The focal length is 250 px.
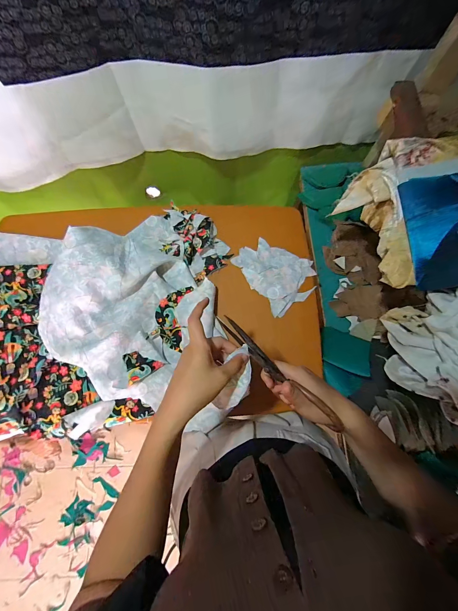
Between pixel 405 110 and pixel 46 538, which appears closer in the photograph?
pixel 405 110

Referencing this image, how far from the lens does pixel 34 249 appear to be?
0.57m

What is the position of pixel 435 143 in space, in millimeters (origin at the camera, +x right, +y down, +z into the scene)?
(330, -260, 400)

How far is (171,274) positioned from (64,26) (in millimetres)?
480

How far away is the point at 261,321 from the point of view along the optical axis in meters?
0.55

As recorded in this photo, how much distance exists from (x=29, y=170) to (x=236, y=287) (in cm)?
65.8

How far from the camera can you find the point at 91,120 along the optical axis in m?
0.62

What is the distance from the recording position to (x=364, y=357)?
56.0 centimetres

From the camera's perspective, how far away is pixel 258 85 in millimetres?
593

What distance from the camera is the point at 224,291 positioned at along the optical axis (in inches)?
22.03

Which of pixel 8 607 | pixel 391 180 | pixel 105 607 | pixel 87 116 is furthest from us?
pixel 8 607

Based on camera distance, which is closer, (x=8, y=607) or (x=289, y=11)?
(x=289, y=11)

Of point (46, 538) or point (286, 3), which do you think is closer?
point (286, 3)

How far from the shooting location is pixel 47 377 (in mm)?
506

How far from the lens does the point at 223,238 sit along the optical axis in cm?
69.0

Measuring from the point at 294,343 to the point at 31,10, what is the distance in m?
0.76

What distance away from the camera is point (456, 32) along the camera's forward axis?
44.4cm

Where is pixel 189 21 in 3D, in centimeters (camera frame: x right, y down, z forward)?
(-7.1, -51.6, 45.4)

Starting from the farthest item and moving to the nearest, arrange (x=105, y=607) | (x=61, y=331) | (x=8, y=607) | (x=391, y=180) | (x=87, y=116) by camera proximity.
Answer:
(x=8, y=607) → (x=87, y=116) → (x=61, y=331) → (x=391, y=180) → (x=105, y=607)

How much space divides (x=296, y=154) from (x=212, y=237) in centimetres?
54.4

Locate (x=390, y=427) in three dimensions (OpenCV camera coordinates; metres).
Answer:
(0.354, 0.269, 0.548)

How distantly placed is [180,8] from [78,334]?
616 millimetres

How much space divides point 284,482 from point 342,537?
74mm
